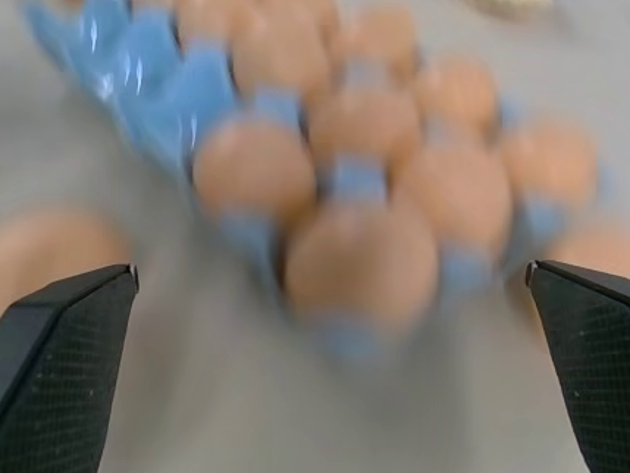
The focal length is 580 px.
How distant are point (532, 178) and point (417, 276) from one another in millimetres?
70

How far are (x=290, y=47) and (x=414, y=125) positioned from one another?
0.205ft

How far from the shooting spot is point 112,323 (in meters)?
0.091

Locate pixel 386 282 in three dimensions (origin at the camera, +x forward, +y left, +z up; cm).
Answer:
(15.6, -1.9, -1.2)

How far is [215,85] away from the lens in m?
0.229

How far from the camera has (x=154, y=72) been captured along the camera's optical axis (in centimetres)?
24.1

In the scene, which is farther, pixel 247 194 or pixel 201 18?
pixel 201 18

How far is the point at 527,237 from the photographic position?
197 mm

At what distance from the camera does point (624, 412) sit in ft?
0.247

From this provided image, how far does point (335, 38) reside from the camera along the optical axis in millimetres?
272

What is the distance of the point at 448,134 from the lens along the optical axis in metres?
0.209

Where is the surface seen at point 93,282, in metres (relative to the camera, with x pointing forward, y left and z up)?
(0.087, 0.033, -0.007)

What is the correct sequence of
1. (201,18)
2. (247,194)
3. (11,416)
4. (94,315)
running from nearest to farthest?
(11,416)
(94,315)
(247,194)
(201,18)

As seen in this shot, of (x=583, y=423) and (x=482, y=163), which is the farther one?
(x=482, y=163)

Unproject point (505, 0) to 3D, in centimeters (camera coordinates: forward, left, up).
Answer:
(40.8, -13.4, 16.6)

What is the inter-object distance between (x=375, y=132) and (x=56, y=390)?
0.495 ft

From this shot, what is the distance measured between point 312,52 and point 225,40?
0.038 meters

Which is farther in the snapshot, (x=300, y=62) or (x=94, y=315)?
(x=300, y=62)

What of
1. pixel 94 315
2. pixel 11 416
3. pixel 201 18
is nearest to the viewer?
pixel 11 416

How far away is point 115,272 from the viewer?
0.097 m

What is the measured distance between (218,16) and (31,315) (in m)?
0.201

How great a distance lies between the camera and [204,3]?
0.813 feet

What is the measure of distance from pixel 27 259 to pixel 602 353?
12.3 cm
